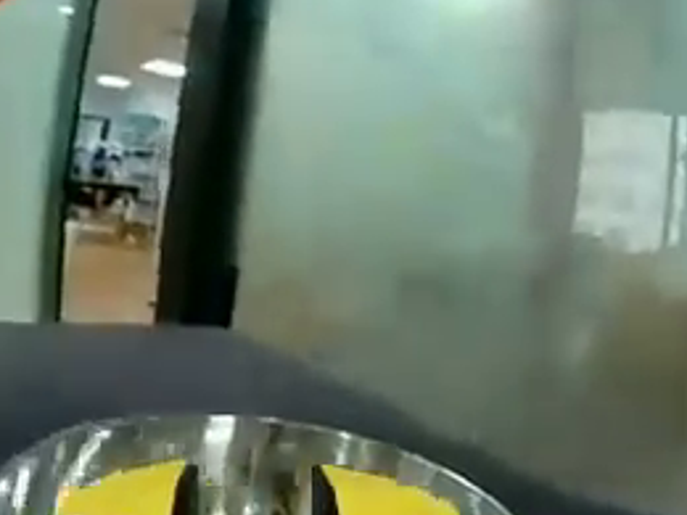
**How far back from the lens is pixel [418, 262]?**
The camera is 62.3 cm from pixel [418, 262].

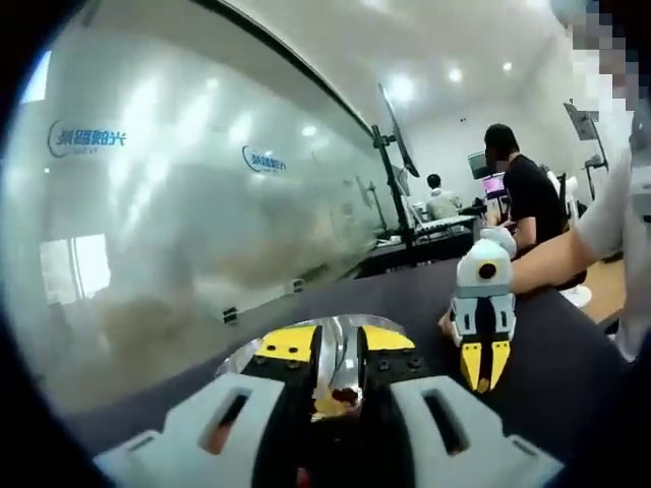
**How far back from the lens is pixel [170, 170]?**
The camera is 43.2 cm from pixel [170, 170].

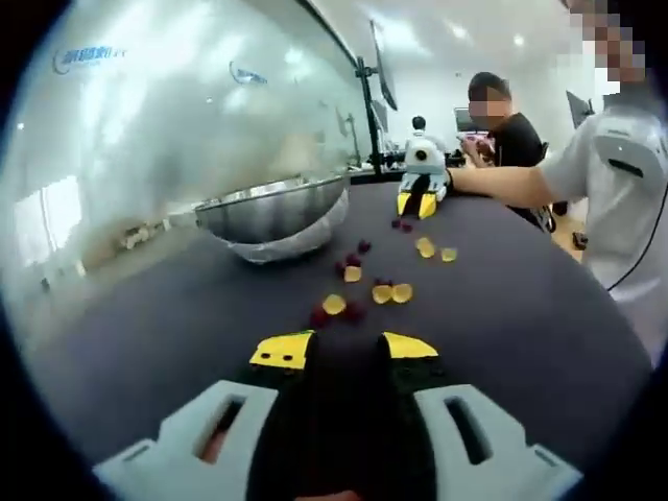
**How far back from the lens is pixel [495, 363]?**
The camera is 8.9 cm from pixel [495, 363].

